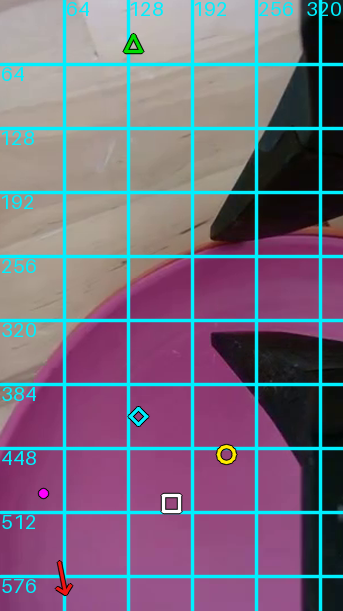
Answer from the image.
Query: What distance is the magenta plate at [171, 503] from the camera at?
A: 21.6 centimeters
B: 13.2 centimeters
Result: B: 13.2 centimeters
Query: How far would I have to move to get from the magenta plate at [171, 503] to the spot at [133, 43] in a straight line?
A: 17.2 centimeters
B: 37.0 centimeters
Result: A: 17.2 centimeters
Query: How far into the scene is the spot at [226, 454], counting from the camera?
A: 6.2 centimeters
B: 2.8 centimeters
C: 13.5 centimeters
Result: C: 13.5 centimeters
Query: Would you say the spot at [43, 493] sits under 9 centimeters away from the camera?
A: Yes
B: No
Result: B: No
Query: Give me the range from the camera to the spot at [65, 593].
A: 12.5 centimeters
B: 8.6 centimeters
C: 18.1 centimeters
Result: A: 12.5 centimeters
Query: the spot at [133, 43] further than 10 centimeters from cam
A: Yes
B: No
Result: A: Yes
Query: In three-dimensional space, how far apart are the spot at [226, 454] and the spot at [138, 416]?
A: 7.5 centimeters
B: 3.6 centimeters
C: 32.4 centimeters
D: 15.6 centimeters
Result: B: 3.6 centimeters
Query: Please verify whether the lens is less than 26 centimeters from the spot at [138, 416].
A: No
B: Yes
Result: B: Yes
